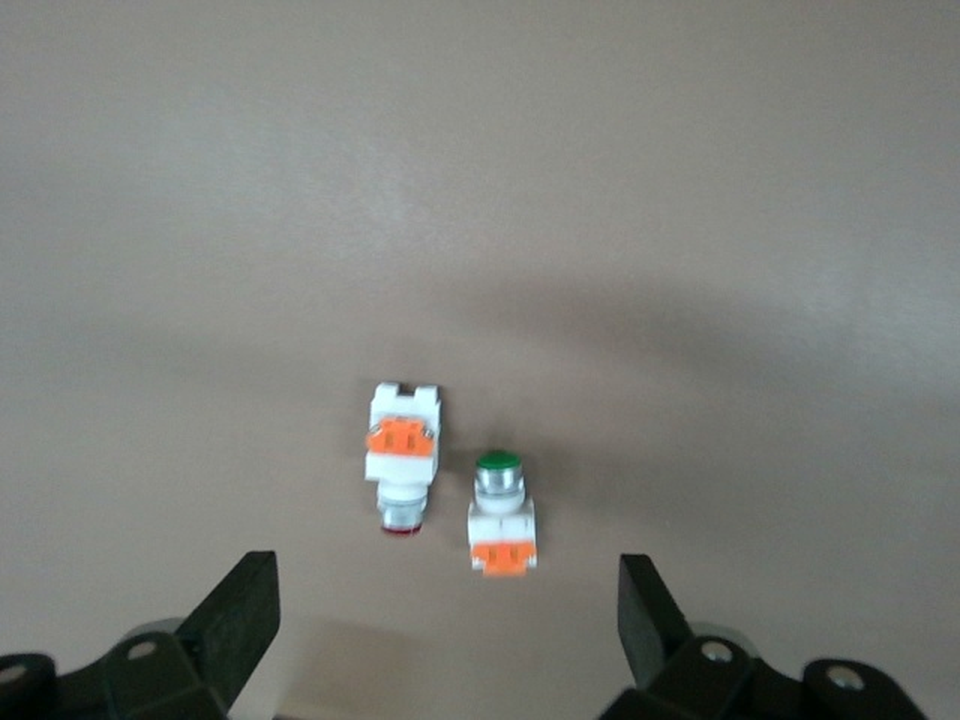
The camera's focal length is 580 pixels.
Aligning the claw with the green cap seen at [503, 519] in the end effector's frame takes 2 centimeters right and 4 centimeters down.
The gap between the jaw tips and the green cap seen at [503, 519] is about 16 centimeters.
